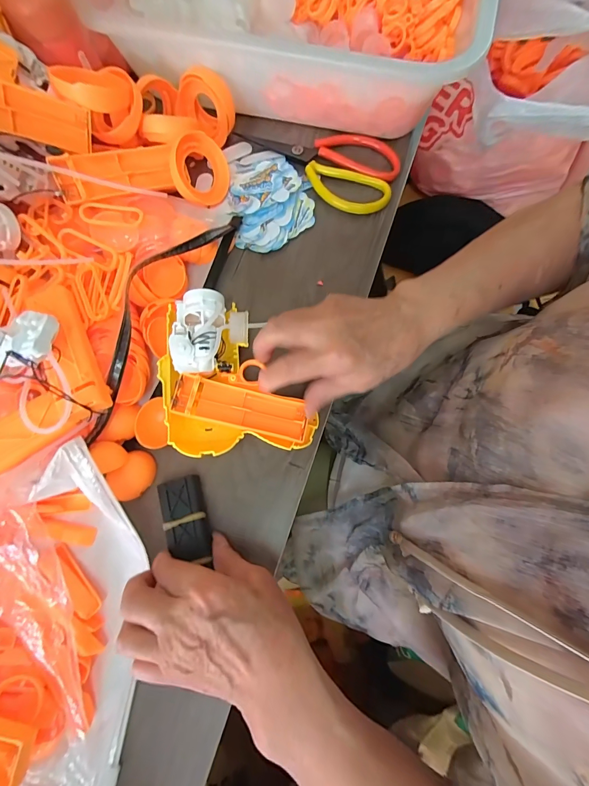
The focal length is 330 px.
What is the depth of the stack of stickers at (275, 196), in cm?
33.9
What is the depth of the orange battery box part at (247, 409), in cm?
27.7
